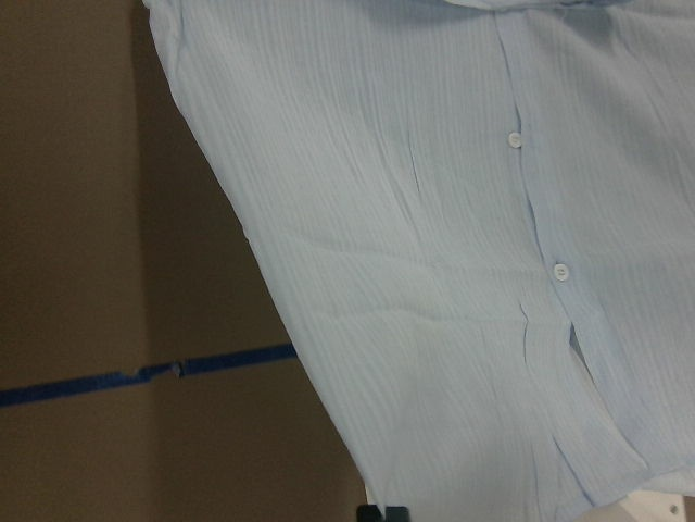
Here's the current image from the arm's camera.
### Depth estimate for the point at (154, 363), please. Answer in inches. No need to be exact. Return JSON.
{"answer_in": 12}

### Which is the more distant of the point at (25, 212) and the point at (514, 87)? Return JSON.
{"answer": "point at (514, 87)"}

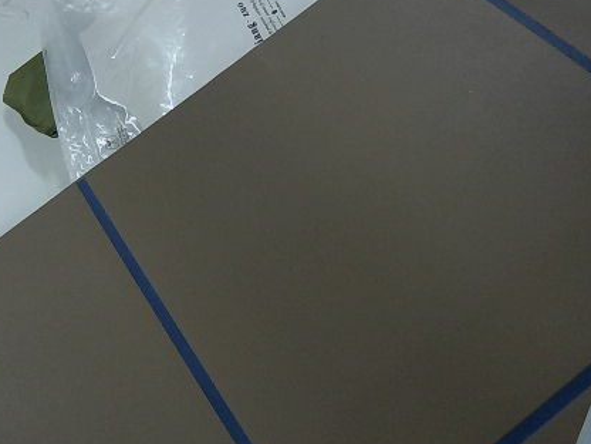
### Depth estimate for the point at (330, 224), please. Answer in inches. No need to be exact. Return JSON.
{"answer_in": 22}

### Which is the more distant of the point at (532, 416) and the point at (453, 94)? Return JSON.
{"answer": "point at (453, 94)"}

